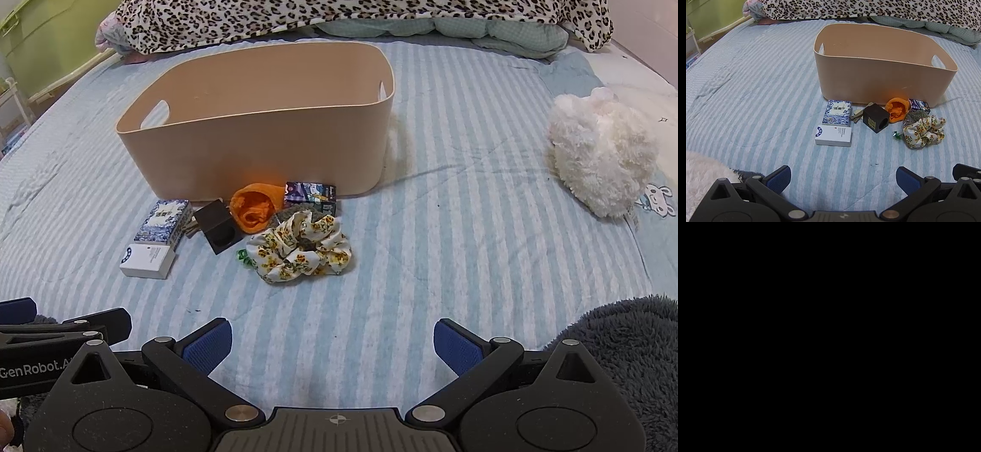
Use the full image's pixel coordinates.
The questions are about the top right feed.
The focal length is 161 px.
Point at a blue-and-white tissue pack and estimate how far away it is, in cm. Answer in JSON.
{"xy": [837, 112], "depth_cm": 29.2}
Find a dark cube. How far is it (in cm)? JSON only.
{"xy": [875, 118], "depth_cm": 27.5}
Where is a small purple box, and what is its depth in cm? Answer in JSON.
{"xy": [919, 106], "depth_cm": 29.8}
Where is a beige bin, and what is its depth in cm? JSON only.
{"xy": [887, 78], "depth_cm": 26.6}
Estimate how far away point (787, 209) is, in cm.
6.3
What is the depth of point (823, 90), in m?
0.316
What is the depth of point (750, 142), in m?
0.273
